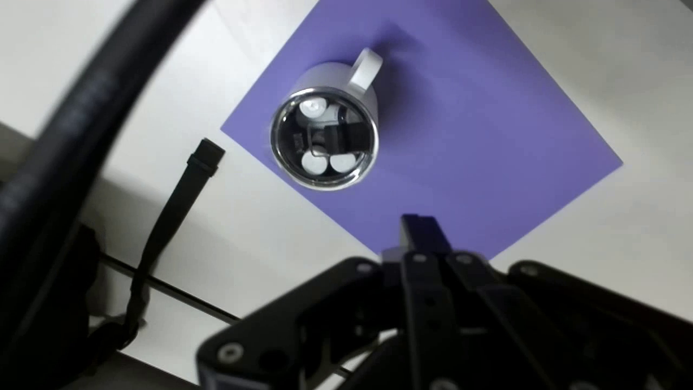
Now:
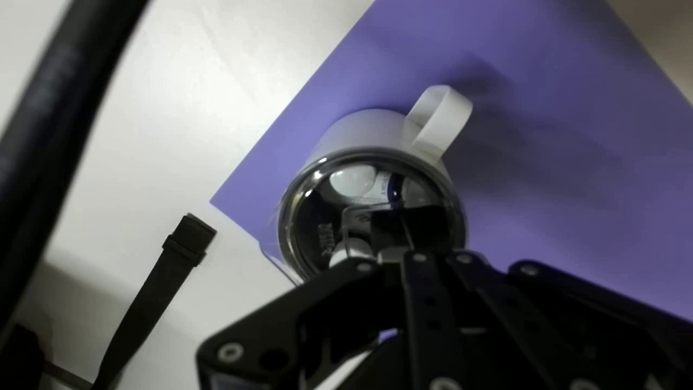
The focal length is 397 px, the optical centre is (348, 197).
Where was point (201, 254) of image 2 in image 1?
[214, 168]
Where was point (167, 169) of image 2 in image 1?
[189, 105]
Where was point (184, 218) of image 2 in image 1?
[202, 141]
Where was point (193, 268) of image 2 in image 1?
[209, 178]
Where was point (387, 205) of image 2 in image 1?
[336, 122]
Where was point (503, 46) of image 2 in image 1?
[414, 19]
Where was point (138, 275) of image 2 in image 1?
[169, 184]
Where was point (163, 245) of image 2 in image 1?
[187, 161]
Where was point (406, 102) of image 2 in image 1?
[351, 56]
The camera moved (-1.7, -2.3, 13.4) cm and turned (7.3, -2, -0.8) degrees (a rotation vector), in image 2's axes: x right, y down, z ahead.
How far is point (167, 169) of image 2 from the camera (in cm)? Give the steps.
Match in image 1: (189, 105)
Lens distortion: small
With the camera's turn undone = (189, 105) rotated by (-7.3, 2, 0.8) degrees = (209, 156)
Disparity in x = 209 - 167 = 42 px
Pixels from centre = 209 - 348 = -139 px
Depth = (focal length * move right - pixels from centre * move ahead) / disparity = (397 * (-1.7) - (-139) * 13.4) / 42 = (-674.9 - (-1862.6)) / 42 = 1187.7 / 42 = 28.3 cm
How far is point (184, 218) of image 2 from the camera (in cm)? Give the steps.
Match in image 1: (202, 141)
Lens distortion: small
With the camera's turn undone = (202, 141) rotated by (-7.3, 2, 0.8) degrees = (219, 190)
Disparity in x = 219 - 184 = 35 px
Pixels from centre = 219 - 348 = -129 px
Depth = (focal length * move right - pixels from centre * move ahead) / disparity = (397 * (-1.7) - (-129) * 13.4) / 35 = (-674.9 - (-1728.6)) / 35 = 1053.7 / 35 = 30.1 cm
